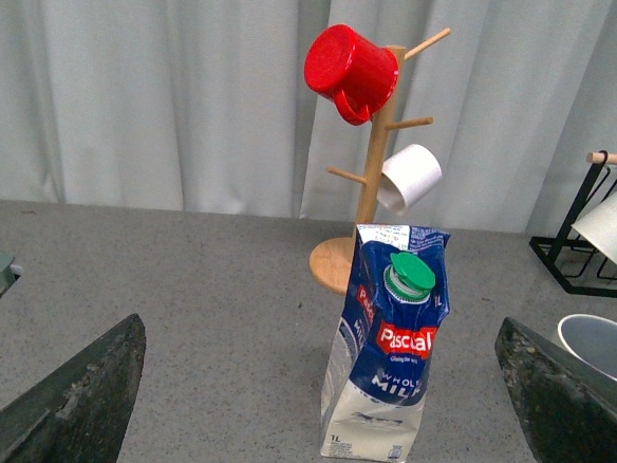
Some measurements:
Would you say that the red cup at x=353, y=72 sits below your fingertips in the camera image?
no
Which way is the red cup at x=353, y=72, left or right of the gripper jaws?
right
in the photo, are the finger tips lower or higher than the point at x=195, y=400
higher
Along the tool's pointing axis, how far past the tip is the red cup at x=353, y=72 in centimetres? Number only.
35
